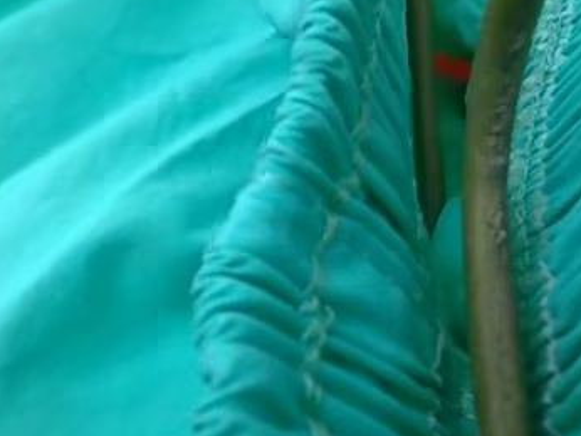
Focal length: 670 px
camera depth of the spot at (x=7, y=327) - 14.4 centimeters
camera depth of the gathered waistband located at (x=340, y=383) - 7.7 centimeters
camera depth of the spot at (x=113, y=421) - 13.9 centimeters
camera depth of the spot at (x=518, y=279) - 8.7 centimeters
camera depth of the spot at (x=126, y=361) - 14.4 centimeters
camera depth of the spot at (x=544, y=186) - 9.0 centimeters
